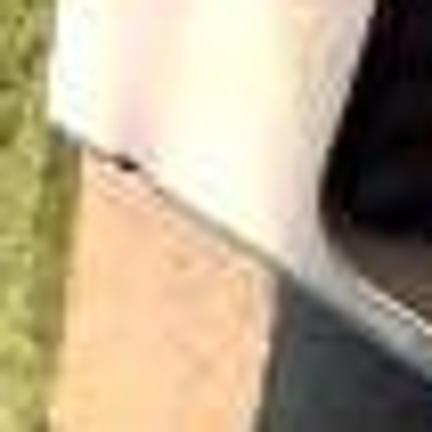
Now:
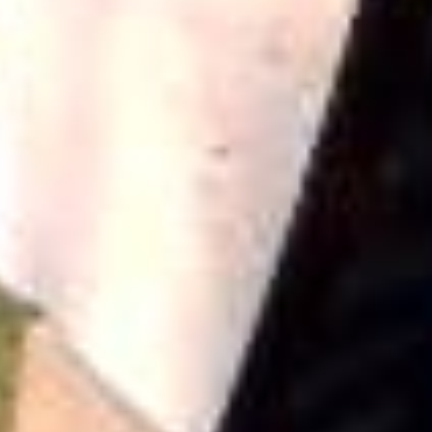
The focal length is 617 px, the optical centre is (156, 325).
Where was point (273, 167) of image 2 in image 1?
[345, 5]
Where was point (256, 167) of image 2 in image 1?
[330, 7]
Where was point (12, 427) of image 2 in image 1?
[62, 337]
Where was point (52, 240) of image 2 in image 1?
[142, 95]
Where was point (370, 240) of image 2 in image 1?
out of view
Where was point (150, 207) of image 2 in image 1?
[237, 51]
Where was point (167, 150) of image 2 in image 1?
[251, 2]
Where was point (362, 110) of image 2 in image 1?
out of view
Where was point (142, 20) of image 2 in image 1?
out of view
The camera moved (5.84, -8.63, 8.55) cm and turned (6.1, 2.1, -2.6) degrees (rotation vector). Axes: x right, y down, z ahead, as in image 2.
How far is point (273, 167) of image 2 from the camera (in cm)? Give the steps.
Match in image 1: (345, 5)
Lens distortion: too large to triangulate
Depth ~ 31.8 cm
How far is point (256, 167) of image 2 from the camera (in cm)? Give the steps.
Match in image 1: (330, 7)
Lens distortion: too large to triangulate
Depth ~ 32.6 cm
